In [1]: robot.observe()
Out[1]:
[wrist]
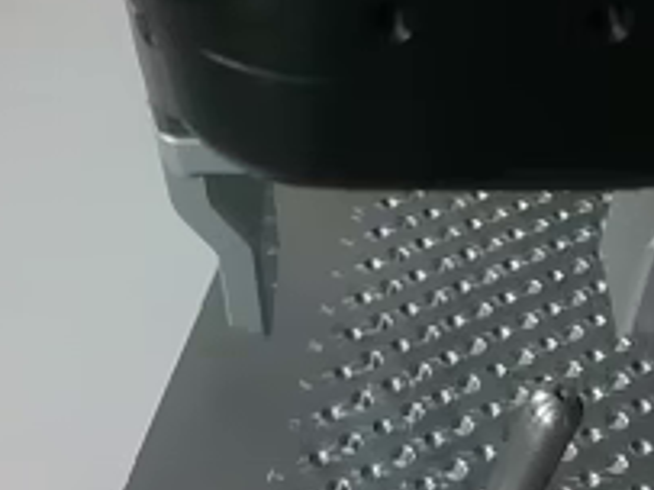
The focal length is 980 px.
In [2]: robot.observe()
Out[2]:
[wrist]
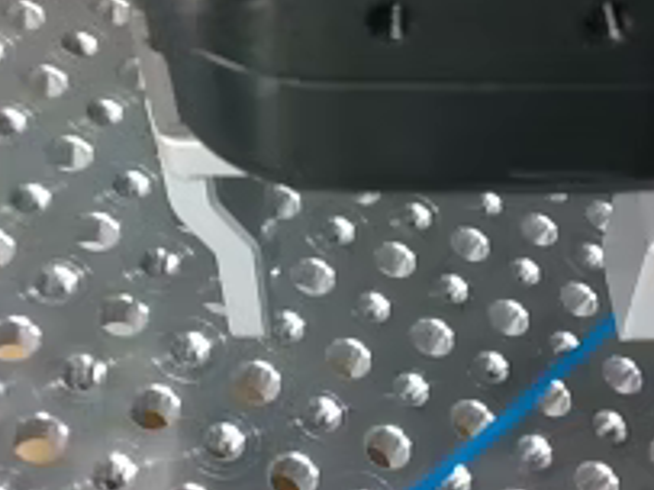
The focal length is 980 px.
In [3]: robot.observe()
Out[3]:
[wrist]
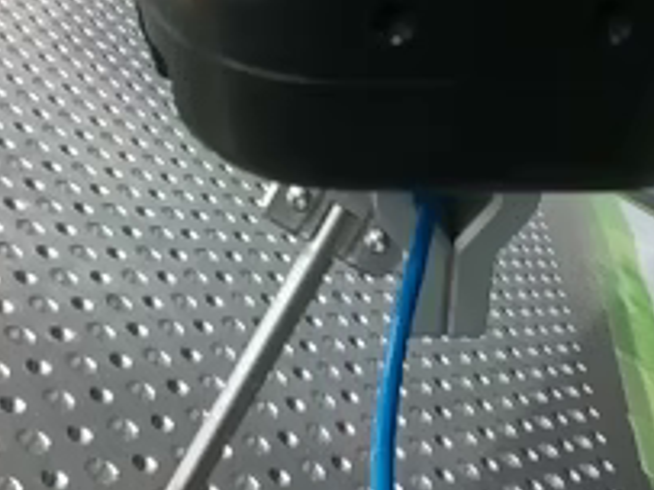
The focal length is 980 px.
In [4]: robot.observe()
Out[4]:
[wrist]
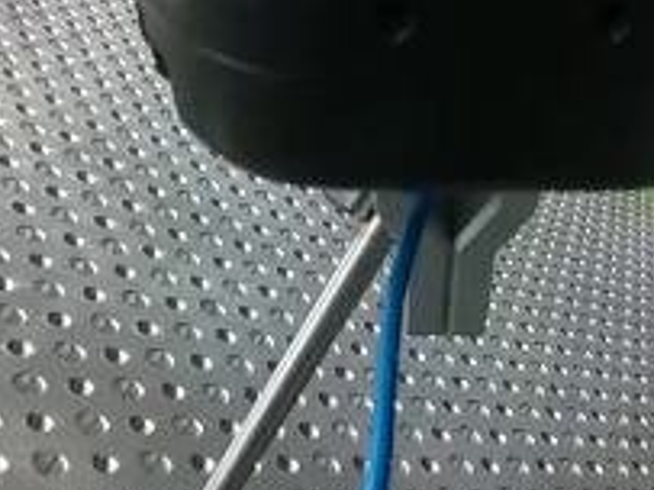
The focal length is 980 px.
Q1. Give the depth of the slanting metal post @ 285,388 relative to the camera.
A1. 8.5 inches

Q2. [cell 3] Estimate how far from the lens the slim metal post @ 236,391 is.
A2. 9.1 inches

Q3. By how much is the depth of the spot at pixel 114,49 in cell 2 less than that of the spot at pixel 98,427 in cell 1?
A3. 5.6 inches

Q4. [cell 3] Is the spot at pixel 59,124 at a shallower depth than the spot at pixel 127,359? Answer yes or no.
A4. no

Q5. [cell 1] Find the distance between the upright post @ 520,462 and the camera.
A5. 7.9 inches

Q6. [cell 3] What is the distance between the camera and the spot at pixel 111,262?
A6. 14.3 inches

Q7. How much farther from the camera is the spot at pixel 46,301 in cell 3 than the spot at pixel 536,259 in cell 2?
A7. 4.0 inches

